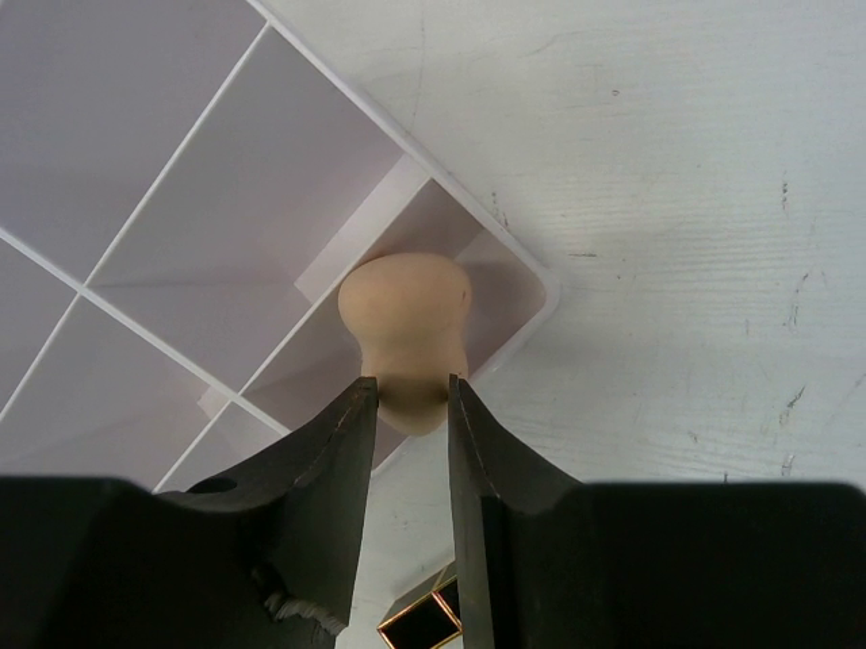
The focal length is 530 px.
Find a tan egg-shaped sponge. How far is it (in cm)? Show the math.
Location: (403, 318)
Edges: (404, 253), (404, 433)
Span in the image = 433 - 253 = 180 px
Actual span ~ 5.3 cm
Depth = focal length * actual span / span in the image = 530 * 5.3 / 180 = 15.6 cm
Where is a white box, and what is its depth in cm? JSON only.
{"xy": [176, 176], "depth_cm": 14.7}
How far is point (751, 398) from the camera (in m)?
0.206
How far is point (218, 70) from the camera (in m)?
0.182
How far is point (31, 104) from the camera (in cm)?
14.7
